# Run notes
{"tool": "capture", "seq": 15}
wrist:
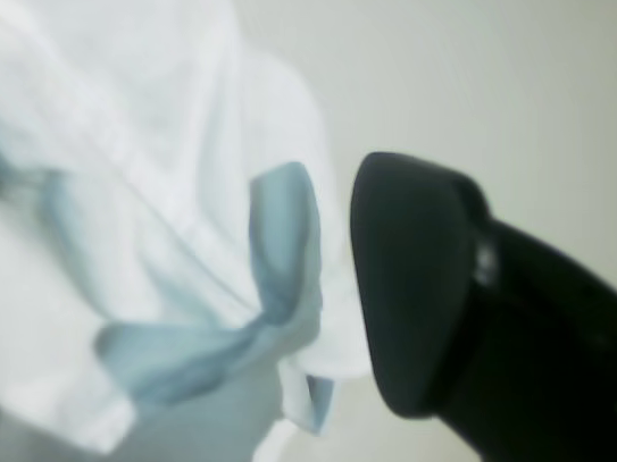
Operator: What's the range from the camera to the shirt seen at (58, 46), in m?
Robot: 0.127
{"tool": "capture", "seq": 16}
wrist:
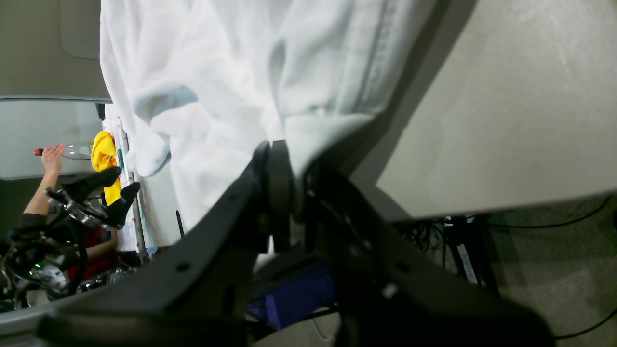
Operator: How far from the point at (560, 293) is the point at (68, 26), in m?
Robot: 1.406
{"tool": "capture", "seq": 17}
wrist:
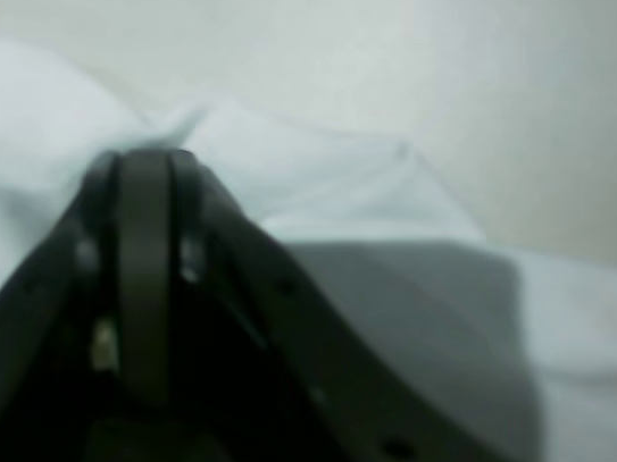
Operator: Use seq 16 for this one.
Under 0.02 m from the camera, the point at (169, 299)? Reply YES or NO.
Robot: NO.
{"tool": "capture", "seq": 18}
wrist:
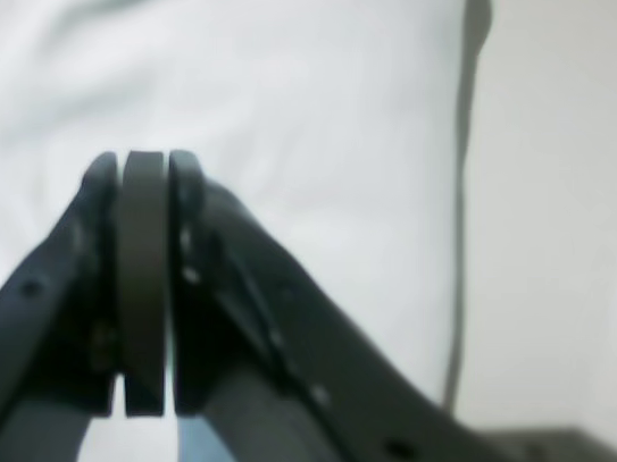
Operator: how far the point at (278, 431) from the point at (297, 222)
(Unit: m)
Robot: 0.108
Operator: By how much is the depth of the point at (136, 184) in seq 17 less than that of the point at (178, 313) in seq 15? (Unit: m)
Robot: 0.044
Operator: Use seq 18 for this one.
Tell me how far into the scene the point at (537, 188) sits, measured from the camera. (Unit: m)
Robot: 0.158
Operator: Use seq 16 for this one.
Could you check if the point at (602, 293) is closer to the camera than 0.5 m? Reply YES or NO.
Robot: NO.
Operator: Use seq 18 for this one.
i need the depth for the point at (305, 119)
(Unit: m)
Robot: 0.181
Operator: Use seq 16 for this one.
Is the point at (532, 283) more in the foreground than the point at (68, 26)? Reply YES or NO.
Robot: NO.
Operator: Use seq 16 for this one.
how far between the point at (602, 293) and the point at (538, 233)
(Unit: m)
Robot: 0.189
